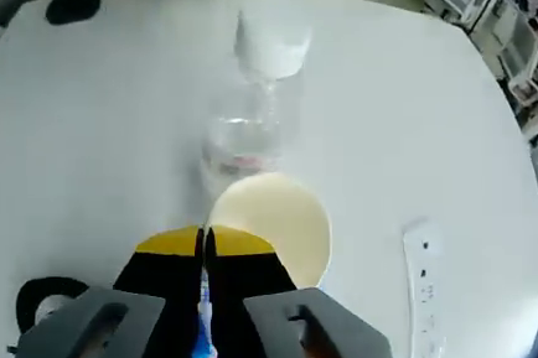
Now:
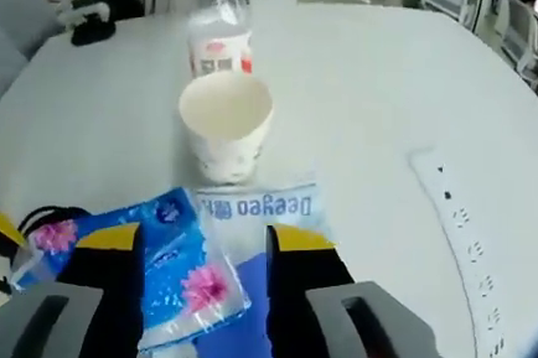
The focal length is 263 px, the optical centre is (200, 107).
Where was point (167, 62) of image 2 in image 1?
[165, 67]
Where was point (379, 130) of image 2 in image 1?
[385, 194]
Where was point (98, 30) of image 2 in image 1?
[81, 4]
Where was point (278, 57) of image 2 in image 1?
[295, 77]
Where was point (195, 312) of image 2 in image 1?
out of view
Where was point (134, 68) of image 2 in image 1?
[124, 72]
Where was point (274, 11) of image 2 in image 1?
[291, 0]
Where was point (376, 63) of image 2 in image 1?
[394, 98]
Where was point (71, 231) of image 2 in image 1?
hidden
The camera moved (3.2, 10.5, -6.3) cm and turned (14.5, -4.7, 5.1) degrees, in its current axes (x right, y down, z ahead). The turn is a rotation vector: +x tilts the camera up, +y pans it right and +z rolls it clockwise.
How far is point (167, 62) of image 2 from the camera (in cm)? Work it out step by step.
In image 1: (165, 67)
Lens distortion: small
Without the rotation = (165, 67) rotated by (-14.5, 4.7, -5.1) degrees = (187, 136)
Disparity in y = 136 - 62 = 74 px
Pixels from centre = 136 - 107 = 29 px
Depth = (focal length * move down - pixels from centre * move ahead) / disparity = (263 * 10.5 - 29 * (-6.3)) / 74 = (2761.5 - (-182.7)) / 74 = 2944.2 / 74 = 39.8 cm
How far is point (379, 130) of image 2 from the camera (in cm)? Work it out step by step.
In image 1: (385, 194)
Lens distortion: too large to triangulate
Depth by eye ≈ 24.5 cm
